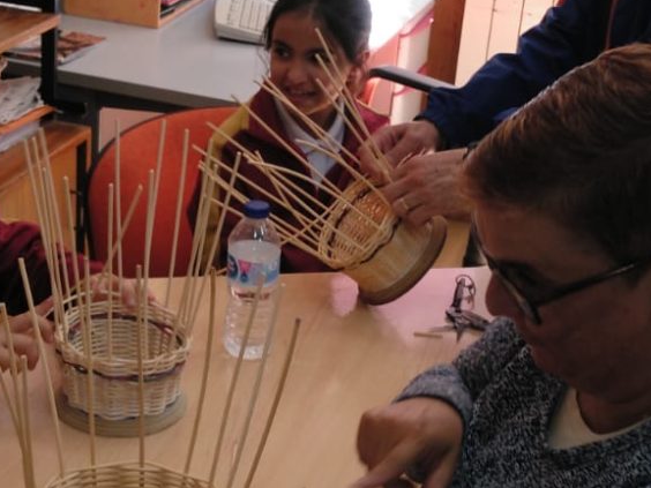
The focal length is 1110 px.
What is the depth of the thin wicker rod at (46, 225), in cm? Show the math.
Endpoints: (40, 132), (47, 318)
True size ≈ 21.9 cm
Apparent size = √((47 − 40)² + (318 − 132)²) = 186 px
Depth = focal length × true size ÷ apparent size = 1110 × 21.9 ÷ 186 = 130.7 cm
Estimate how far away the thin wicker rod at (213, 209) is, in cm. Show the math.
Endpoints: (235, 108), (208, 279)
True size ≈ 22.5 cm
Apparent size = √((235 − 208)² + (279 − 108)²) = 173 px
Depth = focal length × true size ÷ apparent size = 1110 × 22.5 ÷ 173 = 144.4 cm
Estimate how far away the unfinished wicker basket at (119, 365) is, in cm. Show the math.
Endpoints: (118, 299), (118, 437)
True size ≈ 17.6 cm
Apparent size = 437 − 299 = 138 px
Depth = focal length × true size ÷ apparent size = 1110 × 17.6 ÷ 138 = 141.6 cm
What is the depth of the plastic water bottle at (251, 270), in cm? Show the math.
Endpoints: (254, 200), (250, 359)
True size ≈ 24.1 cm
Apparent size = √((254 − 250)² + (359 − 200)²) = 159 px
Depth = focal length × true size ÷ apparent size = 1110 × 24.1 ÷ 159 = 168.2 cm
